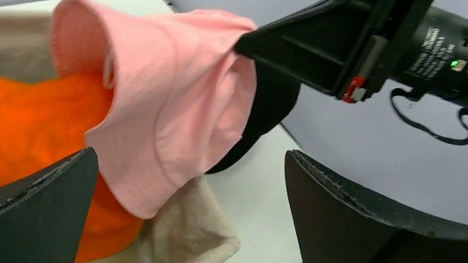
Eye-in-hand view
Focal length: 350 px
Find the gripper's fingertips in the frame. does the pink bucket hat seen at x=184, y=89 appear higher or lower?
The pink bucket hat seen at x=184, y=89 is higher in the frame.
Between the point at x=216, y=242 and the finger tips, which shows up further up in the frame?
The finger tips are further up in the frame.
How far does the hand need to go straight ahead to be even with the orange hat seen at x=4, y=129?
Approx. 8.9 cm.
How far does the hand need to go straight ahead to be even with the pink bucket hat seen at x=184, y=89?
Approx. 9.1 cm.
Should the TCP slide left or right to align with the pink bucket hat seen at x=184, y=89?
Easy: left.
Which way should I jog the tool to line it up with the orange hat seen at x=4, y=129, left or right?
The answer is left.
